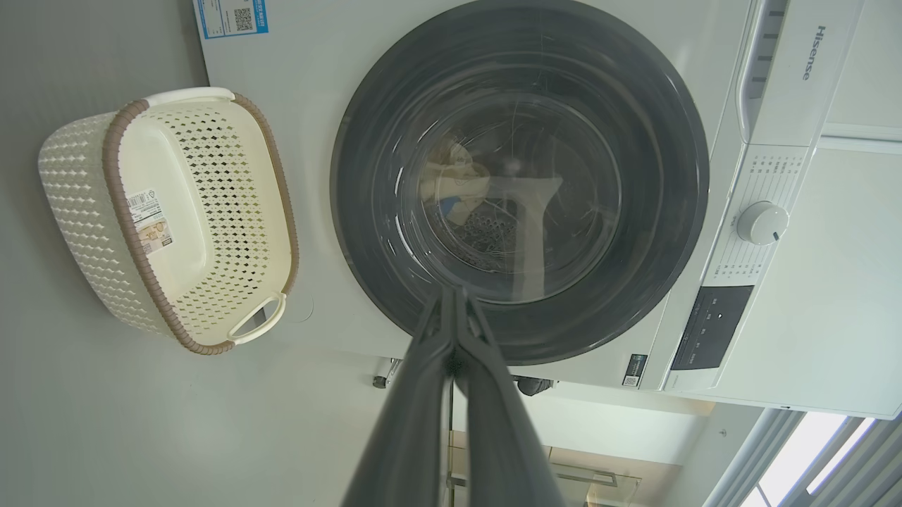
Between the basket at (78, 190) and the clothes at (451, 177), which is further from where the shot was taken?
the clothes
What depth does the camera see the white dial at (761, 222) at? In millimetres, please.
402 mm
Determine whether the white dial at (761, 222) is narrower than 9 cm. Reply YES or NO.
YES
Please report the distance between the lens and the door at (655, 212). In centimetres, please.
41.1 cm
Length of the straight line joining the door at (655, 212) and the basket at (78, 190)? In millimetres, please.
589 mm
